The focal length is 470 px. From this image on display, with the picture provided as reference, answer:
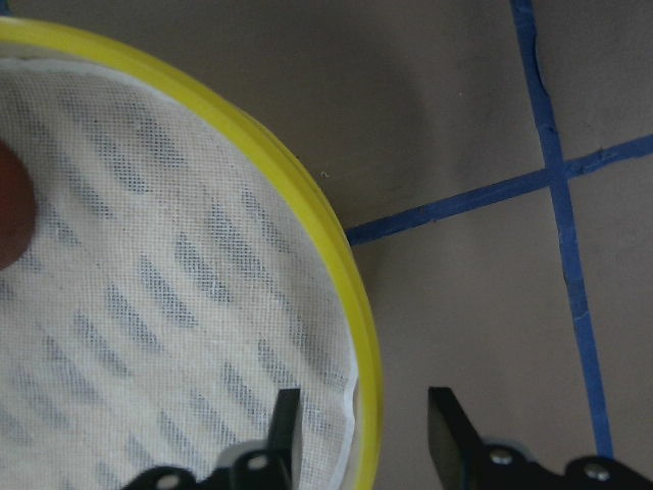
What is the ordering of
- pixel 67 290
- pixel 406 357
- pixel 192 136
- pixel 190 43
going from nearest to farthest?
pixel 192 136 → pixel 67 290 → pixel 190 43 → pixel 406 357

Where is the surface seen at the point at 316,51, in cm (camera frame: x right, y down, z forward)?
(-0.6, -9.6, 23.5)

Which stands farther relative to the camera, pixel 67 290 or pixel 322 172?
pixel 322 172

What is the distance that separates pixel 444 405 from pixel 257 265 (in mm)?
74

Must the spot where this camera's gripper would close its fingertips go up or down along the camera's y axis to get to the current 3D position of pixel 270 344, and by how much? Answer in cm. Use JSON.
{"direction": "up", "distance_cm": 2.3}

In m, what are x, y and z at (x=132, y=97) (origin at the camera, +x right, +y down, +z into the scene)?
(-0.060, -0.045, 0.145)

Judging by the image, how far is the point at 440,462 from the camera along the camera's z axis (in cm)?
14.0

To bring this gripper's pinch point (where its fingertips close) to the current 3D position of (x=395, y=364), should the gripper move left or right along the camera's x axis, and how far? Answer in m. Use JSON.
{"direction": "right", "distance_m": 0.027}

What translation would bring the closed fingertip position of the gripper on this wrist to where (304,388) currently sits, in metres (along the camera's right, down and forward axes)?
(-0.020, -0.006, 0.009)

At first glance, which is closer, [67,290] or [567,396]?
[67,290]

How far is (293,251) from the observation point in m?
0.155

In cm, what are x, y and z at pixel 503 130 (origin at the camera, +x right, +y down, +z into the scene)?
(9.0, -5.9, 24.6)

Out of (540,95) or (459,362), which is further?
(459,362)

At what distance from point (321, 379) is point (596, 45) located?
0.213 m

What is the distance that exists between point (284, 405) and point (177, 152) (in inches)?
3.37

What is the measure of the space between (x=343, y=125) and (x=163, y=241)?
0.392 ft

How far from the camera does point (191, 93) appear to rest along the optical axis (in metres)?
0.120

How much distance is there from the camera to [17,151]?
0.510 ft

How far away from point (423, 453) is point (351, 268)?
0.200 metres

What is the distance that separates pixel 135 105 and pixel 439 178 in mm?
157

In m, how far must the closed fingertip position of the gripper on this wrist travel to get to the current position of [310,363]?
0.025

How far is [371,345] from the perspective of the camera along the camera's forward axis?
13.8 centimetres

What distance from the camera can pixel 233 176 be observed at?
0.151m

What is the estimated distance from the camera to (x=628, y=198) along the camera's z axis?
255mm

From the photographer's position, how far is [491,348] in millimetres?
273

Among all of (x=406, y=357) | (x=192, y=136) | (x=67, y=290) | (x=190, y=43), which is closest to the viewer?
(x=192, y=136)

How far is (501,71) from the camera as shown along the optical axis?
0.239 metres
